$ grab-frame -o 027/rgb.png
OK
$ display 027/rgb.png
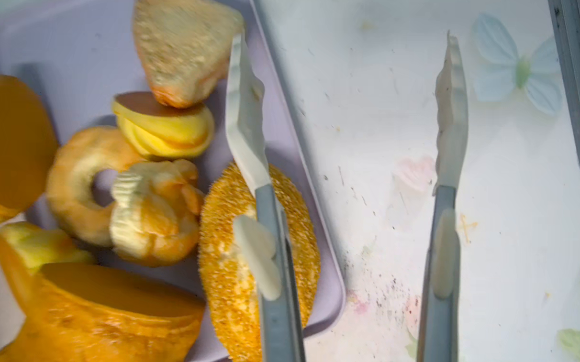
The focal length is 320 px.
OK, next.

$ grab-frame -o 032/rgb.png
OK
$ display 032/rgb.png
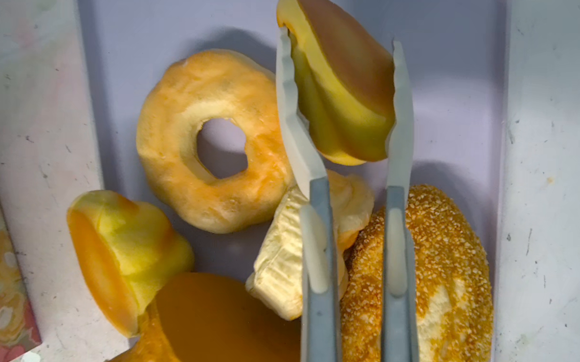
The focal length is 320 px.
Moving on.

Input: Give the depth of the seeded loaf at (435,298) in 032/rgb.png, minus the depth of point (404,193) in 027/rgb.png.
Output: -5.3 inches
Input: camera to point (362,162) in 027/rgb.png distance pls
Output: approx. 12.2 inches
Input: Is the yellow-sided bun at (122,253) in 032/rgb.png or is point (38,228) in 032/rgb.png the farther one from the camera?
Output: point (38,228) in 032/rgb.png
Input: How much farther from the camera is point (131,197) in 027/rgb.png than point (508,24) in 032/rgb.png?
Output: 2.3 inches
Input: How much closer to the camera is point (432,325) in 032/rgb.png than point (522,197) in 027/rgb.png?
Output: 4.4 inches
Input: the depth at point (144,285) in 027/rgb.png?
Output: approx. 11.5 inches
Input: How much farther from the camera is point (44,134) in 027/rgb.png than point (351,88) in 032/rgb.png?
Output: 9.4 inches
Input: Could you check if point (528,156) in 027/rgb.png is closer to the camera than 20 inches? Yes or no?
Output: yes
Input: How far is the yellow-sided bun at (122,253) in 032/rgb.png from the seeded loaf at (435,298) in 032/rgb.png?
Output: approx. 6.7 inches
